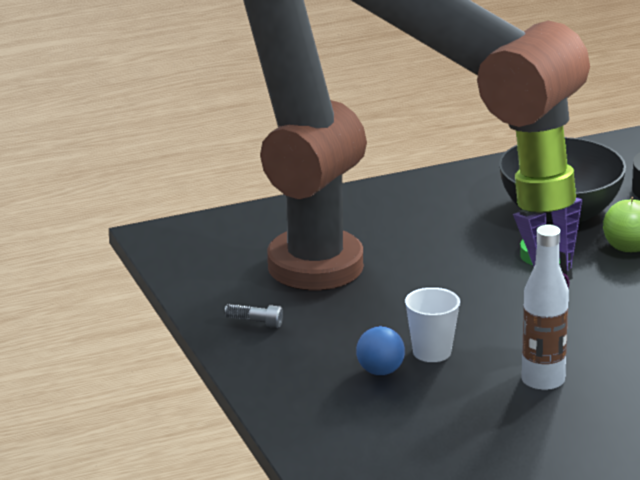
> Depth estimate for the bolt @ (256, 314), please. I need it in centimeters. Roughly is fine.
356 centimetres
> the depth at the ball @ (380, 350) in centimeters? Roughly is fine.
341 centimetres
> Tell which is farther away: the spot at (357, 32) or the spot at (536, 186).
the spot at (357, 32)
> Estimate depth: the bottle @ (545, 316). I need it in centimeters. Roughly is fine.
336 centimetres
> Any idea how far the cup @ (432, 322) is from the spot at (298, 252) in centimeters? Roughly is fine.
31 centimetres
